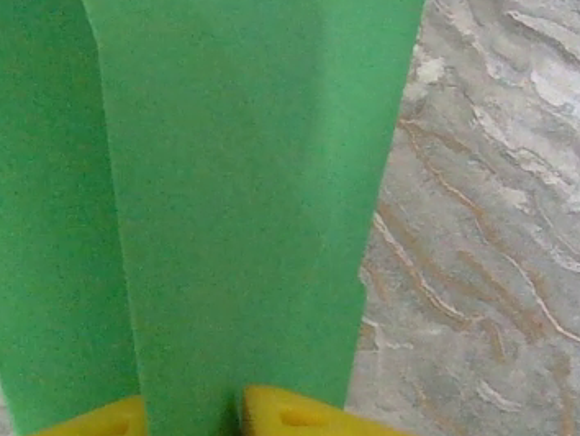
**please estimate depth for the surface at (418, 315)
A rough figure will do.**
The distance between the lens and the surface at (418, 315) is 13 cm.

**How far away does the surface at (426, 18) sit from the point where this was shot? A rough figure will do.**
The range from the camera to the surface at (426, 18) is 17 cm.

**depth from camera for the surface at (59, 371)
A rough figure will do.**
The distance from the camera to the surface at (59, 371) comes out to 11 cm.

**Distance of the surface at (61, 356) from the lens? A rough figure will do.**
The distance between the lens and the surface at (61, 356) is 11 cm.

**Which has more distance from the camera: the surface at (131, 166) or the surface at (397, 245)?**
Between the surface at (397, 245) and the surface at (131, 166), the greater distance from the camera belongs to the surface at (397, 245).

